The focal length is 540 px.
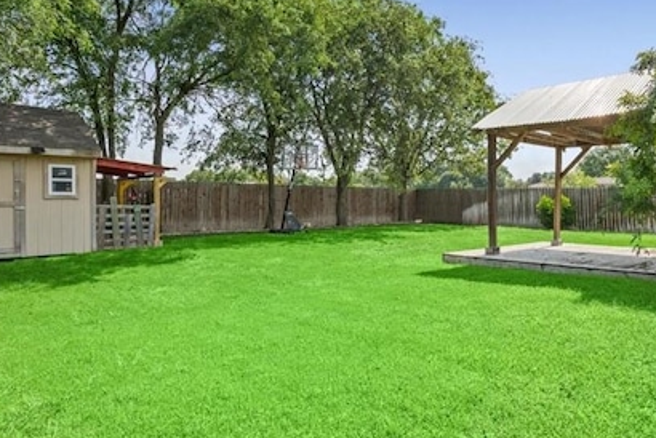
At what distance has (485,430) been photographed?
276 cm

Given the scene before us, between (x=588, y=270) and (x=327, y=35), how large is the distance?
451 inches

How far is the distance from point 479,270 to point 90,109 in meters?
11.9

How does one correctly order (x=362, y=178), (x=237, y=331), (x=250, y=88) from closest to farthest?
(x=237, y=331) < (x=250, y=88) < (x=362, y=178)

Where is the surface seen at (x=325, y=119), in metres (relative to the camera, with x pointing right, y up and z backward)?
(-0.04, 3.63, -19.62)

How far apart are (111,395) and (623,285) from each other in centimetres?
589

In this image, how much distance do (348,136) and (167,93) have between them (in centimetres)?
664

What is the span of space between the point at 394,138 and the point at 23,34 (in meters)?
13.5

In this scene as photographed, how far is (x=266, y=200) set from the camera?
1887cm

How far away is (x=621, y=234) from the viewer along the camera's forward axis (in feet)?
49.1

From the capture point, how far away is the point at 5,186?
11.0m

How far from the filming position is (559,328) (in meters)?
4.58

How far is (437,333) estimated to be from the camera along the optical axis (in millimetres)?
4604

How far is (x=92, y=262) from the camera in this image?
1019 centimetres

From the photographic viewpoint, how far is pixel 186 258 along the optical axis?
1072cm

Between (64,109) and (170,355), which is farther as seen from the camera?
(64,109)

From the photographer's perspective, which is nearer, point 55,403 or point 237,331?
point 55,403

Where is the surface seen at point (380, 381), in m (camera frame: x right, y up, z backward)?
(0.35, -1.05, -3.51)

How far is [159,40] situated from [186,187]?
480 cm

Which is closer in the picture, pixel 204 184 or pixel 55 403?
pixel 55 403

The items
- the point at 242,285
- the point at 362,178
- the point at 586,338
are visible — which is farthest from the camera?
the point at 362,178

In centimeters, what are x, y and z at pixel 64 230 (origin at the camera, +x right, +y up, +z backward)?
(-531, -23, -1170)

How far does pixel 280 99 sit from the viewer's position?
16.4m
